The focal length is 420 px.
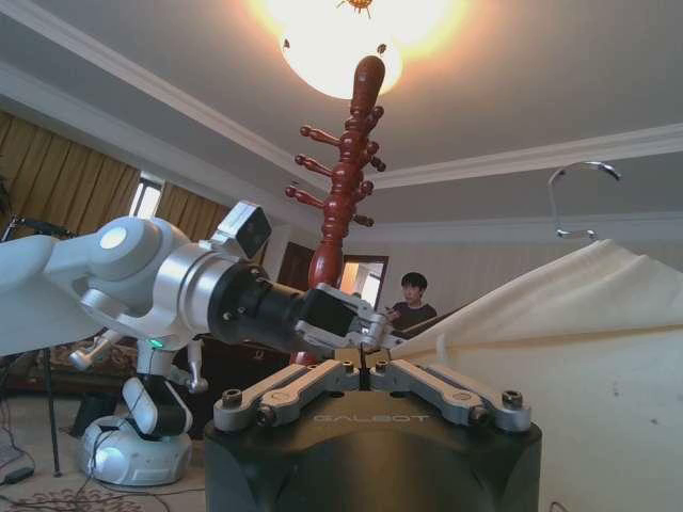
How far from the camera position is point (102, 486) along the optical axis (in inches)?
83.94

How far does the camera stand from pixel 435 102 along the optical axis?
273.9 cm

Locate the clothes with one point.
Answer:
(576, 353)

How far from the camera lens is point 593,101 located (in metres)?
2.340

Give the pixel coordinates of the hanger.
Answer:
(553, 197)

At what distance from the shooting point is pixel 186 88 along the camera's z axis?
3.375m

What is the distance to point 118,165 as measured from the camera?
15.409 feet

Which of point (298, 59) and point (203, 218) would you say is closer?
point (298, 59)

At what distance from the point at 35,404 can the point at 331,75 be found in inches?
121.26

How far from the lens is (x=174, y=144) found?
4309mm

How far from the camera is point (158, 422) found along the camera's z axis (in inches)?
87.55

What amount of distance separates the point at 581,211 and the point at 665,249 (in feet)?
2.116

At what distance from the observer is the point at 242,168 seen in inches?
176.92

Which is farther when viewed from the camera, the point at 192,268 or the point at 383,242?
the point at 383,242

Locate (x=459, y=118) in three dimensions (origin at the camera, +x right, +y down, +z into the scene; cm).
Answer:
(84.1, -96.6, 285.0)

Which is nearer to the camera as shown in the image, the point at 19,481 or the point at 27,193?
the point at 19,481

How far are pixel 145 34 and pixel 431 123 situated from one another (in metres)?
2.056

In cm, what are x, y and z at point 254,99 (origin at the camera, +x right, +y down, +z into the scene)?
(-65.0, -126.9, 329.5)

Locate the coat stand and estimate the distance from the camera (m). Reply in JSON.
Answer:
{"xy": [347, 172], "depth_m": 1.093}

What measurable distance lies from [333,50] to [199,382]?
214.1 centimetres
